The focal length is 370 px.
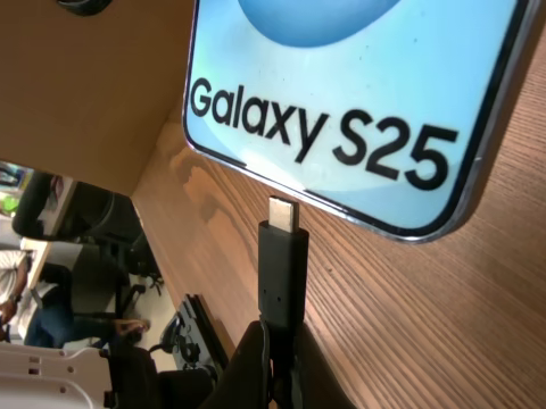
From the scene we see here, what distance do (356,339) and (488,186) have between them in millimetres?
172

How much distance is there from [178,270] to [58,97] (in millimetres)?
388

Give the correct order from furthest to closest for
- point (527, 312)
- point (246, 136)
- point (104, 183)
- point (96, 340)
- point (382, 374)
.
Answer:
point (96, 340) > point (104, 183) > point (382, 374) > point (527, 312) > point (246, 136)

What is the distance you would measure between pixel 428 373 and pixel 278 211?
0.869 feet

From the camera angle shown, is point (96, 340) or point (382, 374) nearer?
point (382, 374)

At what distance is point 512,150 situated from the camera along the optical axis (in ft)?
0.893

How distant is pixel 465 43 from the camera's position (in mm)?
46

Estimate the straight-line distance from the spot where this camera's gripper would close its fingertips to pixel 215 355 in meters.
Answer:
0.398

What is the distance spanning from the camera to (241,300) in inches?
18.42

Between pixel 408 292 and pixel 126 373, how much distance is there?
0.274 meters

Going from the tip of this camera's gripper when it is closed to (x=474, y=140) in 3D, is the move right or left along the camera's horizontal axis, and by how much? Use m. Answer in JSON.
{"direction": "right", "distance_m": 0.024}

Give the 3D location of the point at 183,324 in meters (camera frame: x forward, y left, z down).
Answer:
(0.506, 0.122, 0.164)

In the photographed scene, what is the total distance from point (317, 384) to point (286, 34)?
0.062 meters

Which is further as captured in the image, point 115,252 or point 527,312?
point 115,252

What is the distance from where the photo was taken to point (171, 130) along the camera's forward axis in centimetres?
76.6

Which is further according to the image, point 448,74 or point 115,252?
point 115,252

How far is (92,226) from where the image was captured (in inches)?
71.36

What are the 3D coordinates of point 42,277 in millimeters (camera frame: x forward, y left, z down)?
(2078, 1292, 412)

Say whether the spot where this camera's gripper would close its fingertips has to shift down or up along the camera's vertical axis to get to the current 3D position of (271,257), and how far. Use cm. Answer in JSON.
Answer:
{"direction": "up", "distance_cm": 2.2}

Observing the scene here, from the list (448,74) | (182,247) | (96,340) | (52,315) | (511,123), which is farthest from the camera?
(96,340)

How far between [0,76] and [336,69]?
74.8 centimetres

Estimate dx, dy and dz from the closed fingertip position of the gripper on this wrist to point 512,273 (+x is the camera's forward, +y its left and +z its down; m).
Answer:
(0.159, -0.166, 0.014)

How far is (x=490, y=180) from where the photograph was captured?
278mm

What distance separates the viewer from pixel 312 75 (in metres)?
0.063

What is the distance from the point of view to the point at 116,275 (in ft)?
7.868

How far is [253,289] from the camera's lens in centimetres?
45.8

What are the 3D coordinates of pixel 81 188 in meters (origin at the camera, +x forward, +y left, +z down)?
(1.738, 0.898, -0.078)
